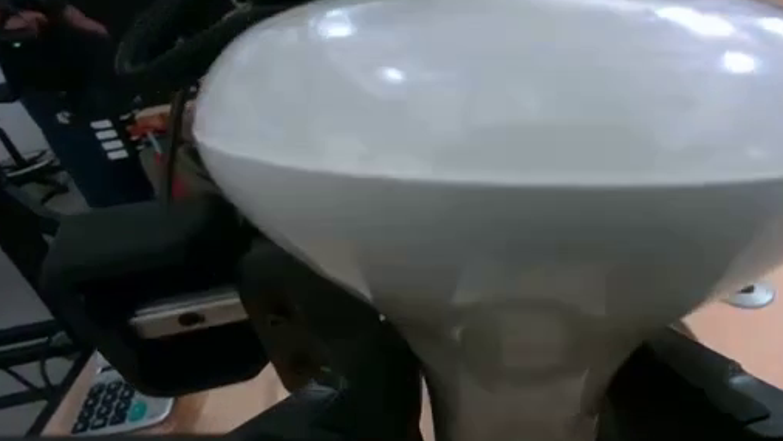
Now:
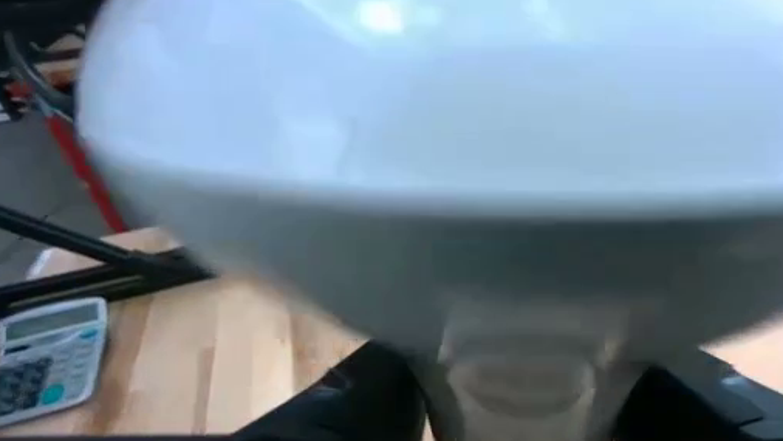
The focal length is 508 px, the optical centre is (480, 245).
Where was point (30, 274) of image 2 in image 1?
hidden
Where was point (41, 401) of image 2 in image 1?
[128, 418]
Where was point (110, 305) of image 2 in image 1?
hidden
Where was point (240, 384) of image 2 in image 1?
hidden
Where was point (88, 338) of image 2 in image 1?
hidden
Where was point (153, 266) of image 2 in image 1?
hidden
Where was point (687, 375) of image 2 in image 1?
on the gripper
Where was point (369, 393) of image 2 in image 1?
on the gripper
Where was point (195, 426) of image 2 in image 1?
out of view
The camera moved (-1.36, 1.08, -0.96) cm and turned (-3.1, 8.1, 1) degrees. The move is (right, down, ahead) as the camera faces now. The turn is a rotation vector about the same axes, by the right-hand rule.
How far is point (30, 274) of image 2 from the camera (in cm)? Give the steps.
Match in image 1: hidden, so can't triangulate
Depth by eye ≈ 72.3 cm
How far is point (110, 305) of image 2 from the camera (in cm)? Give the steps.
Match in image 1: hidden, so can't triangulate
Depth by eye ≈ 68.6 cm
